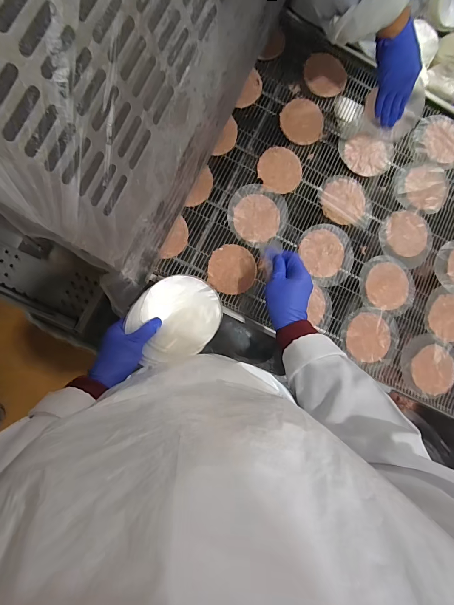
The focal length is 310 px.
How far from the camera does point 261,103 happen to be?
24.87 inches

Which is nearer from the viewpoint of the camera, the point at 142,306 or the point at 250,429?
the point at 250,429

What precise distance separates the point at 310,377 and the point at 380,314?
0.286 m

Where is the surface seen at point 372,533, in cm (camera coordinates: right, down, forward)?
(7.0, 11.2, 15.1)

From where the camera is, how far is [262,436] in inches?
7.12

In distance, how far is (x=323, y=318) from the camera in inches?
23.87

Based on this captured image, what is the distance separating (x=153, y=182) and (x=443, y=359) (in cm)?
62.9

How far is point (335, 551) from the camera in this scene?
0.456 feet

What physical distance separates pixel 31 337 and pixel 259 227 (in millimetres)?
1543

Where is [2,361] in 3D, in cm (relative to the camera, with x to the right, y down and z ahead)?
(-114.8, 30.4, 159.7)

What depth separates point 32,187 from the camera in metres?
0.270

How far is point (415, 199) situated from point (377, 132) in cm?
16.0

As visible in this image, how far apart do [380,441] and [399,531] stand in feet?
0.617

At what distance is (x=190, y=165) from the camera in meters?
0.458

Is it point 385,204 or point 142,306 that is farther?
point 385,204

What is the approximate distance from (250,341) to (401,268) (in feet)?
1.724

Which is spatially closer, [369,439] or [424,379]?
[369,439]

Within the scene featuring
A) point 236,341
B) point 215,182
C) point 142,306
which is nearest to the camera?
point 142,306

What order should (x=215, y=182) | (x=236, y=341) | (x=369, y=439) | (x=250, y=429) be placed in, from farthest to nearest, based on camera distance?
(x=236, y=341) > (x=215, y=182) > (x=369, y=439) > (x=250, y=429)

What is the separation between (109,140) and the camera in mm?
316

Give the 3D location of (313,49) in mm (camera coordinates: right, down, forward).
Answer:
(182, -532, 654)

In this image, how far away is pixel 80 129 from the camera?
11.30 inches

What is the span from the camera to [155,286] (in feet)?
1.622
